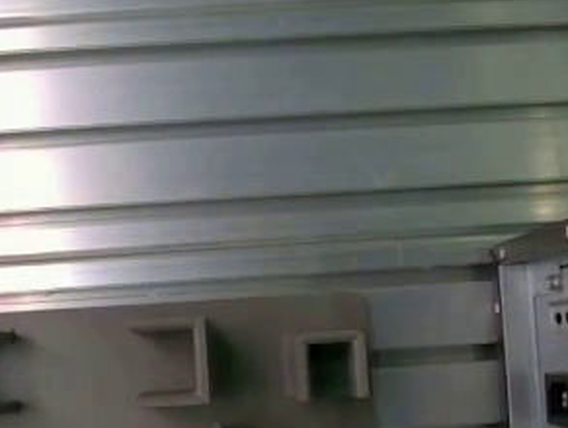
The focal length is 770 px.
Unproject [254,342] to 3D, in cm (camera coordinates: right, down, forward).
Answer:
(-1.4, 6.3, 37.1)

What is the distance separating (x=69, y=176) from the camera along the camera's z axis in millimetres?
383

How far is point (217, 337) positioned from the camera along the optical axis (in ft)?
1.215

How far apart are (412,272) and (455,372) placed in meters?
0.054

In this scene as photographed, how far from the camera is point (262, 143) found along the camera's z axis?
395 mm

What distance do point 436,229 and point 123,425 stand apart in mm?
182

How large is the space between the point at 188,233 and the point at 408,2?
0.163 meters

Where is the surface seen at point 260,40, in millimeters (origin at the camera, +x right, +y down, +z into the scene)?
(-12, -86, 404)

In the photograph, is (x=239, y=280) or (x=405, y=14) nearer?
(x=239, y=280)

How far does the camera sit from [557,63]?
416 millimetres

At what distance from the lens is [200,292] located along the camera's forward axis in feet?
1.245

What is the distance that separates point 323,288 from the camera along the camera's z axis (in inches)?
15.14

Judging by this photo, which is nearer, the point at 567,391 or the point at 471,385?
the point at 567,391

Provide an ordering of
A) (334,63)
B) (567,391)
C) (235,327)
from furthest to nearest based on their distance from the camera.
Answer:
1. (334,63)
2. (235,327)
3. (567,391)

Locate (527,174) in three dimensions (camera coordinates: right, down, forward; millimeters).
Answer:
(123, -19, 404)

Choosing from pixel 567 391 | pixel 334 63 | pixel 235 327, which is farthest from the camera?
pixel 334 63

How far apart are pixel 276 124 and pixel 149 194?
0.073 m

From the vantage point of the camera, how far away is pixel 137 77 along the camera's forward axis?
395mm

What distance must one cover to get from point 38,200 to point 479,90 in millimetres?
229

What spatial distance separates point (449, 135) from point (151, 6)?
0.537 feet

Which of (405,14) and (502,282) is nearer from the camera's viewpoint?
(502,282)

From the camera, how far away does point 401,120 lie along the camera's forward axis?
0.403 metres

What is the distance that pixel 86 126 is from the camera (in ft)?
1.276
